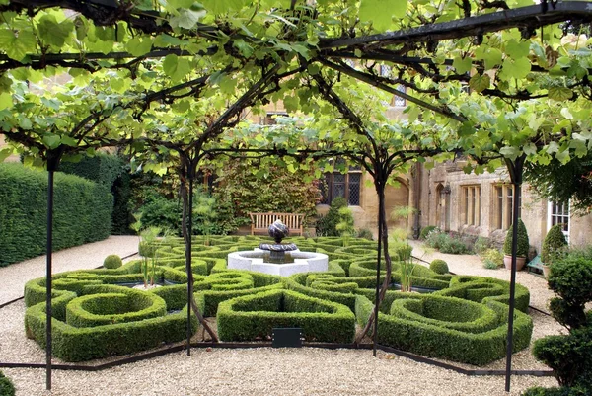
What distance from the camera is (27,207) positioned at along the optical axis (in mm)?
12234

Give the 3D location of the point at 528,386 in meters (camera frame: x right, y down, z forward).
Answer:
(2.13, 1.73, 4.66)

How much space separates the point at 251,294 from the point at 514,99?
4.52 metres

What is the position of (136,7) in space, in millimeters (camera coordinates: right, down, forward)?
(-531, -634, 1691)

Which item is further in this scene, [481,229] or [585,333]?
[481,229]

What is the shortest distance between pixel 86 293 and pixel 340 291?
3.62 metres

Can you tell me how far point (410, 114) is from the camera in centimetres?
350

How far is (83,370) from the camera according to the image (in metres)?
4.82

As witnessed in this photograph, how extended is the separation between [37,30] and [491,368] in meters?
4.97

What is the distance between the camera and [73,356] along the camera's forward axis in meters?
4.96

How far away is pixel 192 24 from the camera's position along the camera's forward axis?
1558mm

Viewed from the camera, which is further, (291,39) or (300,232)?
(300,232)

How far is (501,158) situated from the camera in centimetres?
515

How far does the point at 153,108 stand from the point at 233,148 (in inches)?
57.8

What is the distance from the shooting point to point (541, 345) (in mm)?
3521

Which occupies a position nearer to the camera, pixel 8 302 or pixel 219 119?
pixel 219 119

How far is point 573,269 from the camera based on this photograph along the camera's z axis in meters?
3.69

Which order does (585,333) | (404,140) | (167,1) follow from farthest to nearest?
(404,140)
(585,333)
(167,1)

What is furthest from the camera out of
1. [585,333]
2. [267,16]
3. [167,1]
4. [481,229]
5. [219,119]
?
[481,229]

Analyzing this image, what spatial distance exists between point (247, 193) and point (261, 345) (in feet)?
42.8

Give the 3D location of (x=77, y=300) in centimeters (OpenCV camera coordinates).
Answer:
(-263, 123, 610)

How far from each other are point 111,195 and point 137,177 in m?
1.55

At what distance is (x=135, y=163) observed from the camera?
225 inches
